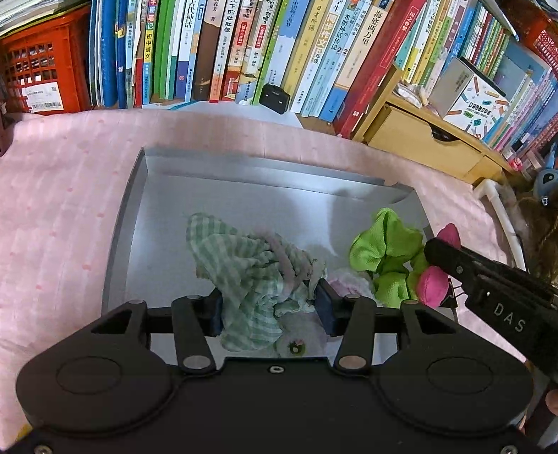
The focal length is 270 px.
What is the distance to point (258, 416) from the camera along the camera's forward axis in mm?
44

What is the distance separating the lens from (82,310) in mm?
153

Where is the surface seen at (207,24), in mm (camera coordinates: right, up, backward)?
(-80, 227, -227)

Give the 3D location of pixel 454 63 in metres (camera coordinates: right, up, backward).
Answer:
(0.273, 0.250, -0.283)

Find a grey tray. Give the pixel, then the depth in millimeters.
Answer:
(136, 225), 200 millimeters

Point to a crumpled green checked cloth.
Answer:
(242,260)

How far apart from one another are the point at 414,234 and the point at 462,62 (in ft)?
1.026

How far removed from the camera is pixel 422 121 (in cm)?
31.8

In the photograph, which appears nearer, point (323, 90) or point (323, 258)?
point (323, 258)

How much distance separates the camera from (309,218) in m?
0.256

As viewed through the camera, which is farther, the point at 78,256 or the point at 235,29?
the point at 235,29

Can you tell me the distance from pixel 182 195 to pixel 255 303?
0.464ft

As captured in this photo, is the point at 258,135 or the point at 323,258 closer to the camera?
the point at 323,258

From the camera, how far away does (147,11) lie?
0.183m

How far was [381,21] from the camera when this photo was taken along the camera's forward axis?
23.4cm

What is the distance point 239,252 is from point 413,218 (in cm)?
23.7

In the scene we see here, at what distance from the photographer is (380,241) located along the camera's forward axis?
0.669ft

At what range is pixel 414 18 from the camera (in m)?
0.199

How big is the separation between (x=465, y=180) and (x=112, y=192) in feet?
1.863

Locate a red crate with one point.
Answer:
(40, 68)
